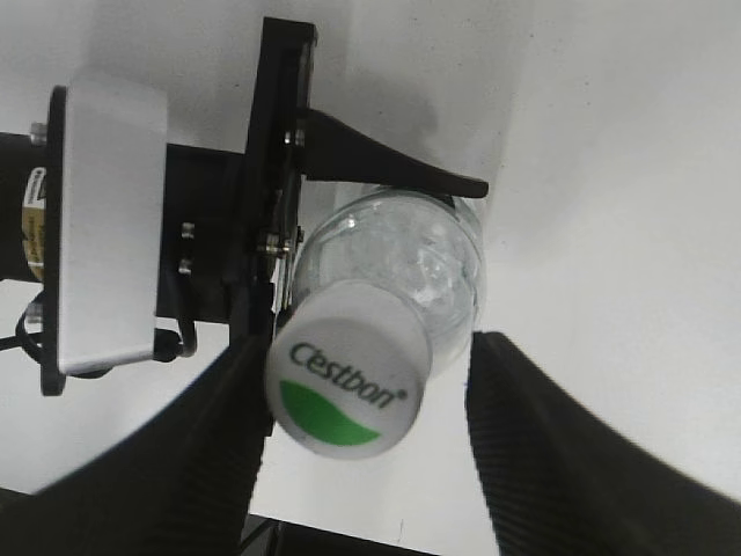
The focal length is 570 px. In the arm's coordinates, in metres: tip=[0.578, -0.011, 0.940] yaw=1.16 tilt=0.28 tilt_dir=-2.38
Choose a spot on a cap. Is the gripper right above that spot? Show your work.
Cap: pixel (349, 388)
Spot straight below the gripper: (367, 375)
Offset right in the picture ~ -0.001 m
Offset up in the picture ~ 0.005 m, after correcting for the viewing angle (in raw pixels, the point is below the landing spot)
Picture right, in the arm's axes = (cos(yaw), sin(yaw)) = (cos(1.16), sin(1.16)) = (0.399, 0.917)
Picture up, in the arm's axes = (-sin(yaw), cos(yaw)) = (-0.917, 0.399)
Move = offset right * picture right + offset up * picture up = -0.001 * (0.399, 0.917) + 0.005 * (-0.917, 0.399) = (-0.005, 0.001) m
New position = tip + move = (0.578, -0.011) + (-0.005, 0.001) = (0.573, -0.010) m
Length of the move = sqrt((-0.005)**2 + 0.001**2) = 0.005 m
Lined up (within 0.02 m)? 0.005 < 0.02, so yes
